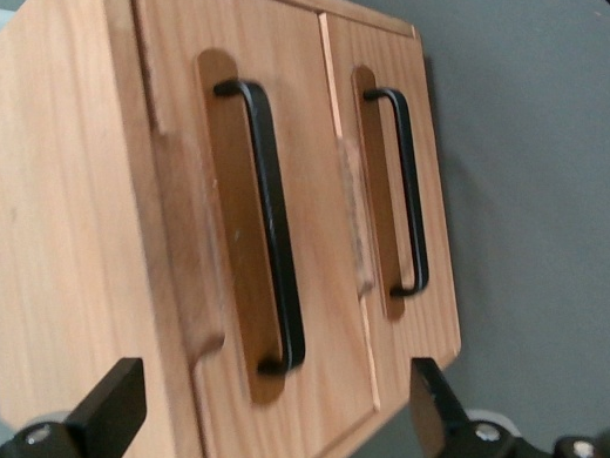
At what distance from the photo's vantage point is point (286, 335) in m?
0.244

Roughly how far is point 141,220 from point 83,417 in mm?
112

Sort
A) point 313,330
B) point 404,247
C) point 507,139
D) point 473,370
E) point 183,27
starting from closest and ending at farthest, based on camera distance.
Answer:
1. point 183,27
2. point 313,330
3. point 404,247
4. point 507,139
5. point 473,370

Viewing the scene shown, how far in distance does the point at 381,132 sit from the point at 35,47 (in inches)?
9.44

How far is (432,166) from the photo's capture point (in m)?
0.424

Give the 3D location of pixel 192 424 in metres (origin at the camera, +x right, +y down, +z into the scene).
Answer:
(-0.054, 0.094, 0.219)

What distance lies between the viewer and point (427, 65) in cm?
44.0

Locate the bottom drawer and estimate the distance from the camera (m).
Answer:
[436,222], 0.425 m

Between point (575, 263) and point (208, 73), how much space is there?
339mm

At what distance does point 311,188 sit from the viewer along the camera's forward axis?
294 millimetres

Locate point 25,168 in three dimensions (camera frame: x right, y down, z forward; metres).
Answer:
(-0.176, -0.038, 0.280)

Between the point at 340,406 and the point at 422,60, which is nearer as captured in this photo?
the point at 340,406

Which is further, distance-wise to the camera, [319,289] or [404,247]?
[404,247]

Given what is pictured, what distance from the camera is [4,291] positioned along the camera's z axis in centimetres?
33.6

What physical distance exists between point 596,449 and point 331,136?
0.826ft

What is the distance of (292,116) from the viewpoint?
28.5 centimetres

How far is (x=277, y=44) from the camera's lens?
28.0 centimetres

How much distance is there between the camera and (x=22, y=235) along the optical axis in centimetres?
29.8
